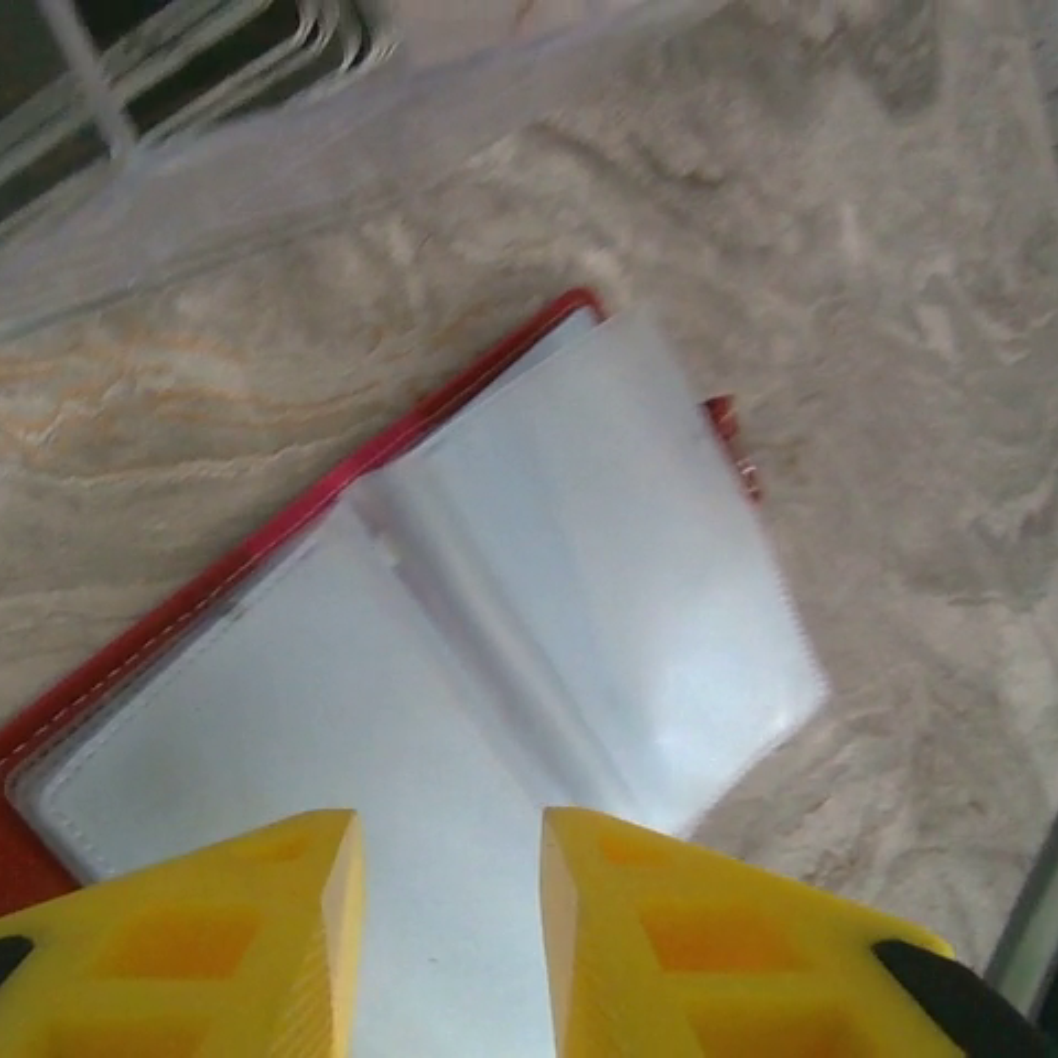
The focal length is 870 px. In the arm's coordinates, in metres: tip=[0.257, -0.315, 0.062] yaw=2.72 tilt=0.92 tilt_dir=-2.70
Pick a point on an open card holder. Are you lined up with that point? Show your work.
Open card holder: at (452, 594)
Going straight down, the gripper lands at: (246, 815)
Error right in the picture ≈ 0.030 m
Error up in the picture ≈ 0.034 m
Picture right, in the arm's axes = (cos(yaw), sin(yaw)) = (cos(2.72), sin(2.72)) = (-0.912, 0.409)
Picture up, in the arm's axes = (-sin(yaw), cos(yaw)) = (-0.409, -0.912)
Move = error right · picture right + error up · picture up = 0.030 · (-0.912, 0.409) + 0.034 · (-0.409, -0.912) = (-0.041, -0.019) m
New position = tip + move = (0.257, -0.315) + (-0.041, -0.019) = (0.216, -0.334) m
Length of the move = √((-0.041)² + (-0.019)²) = 0.045 m
Lined up (within 0.02 m)? 0.045 ≥ 0.02, so no
